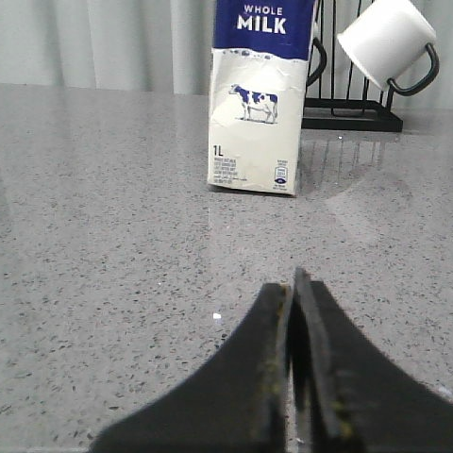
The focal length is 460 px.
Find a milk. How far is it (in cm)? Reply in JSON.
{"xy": [262, 40], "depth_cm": 33.8}
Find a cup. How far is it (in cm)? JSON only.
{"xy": [390, 35], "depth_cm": 53.0}
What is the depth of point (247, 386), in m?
0.07
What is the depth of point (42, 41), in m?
0.70
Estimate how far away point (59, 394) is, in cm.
18.9
